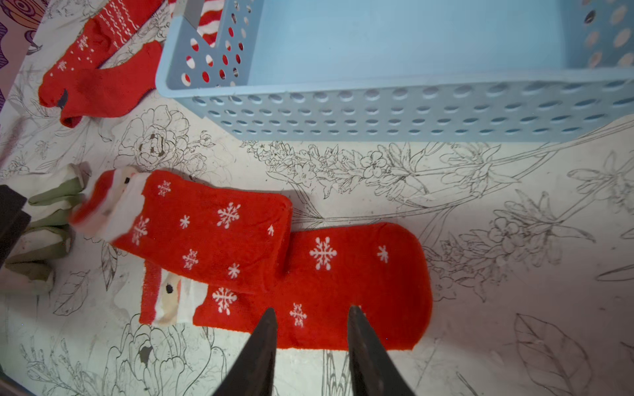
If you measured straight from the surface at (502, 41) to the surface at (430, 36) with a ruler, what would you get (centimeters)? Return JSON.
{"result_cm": 5.5}
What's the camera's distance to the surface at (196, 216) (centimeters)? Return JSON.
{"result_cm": 21.2}
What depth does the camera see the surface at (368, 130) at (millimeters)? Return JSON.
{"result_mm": 168}
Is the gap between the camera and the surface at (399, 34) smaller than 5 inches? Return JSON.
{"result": false}
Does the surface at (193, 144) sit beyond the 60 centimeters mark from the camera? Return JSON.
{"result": false}
